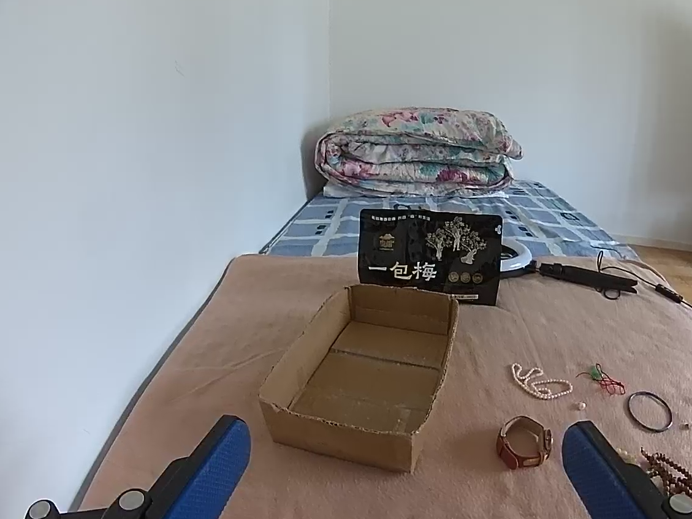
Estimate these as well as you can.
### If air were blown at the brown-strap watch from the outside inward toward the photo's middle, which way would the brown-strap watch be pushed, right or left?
left

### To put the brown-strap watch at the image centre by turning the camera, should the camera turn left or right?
right

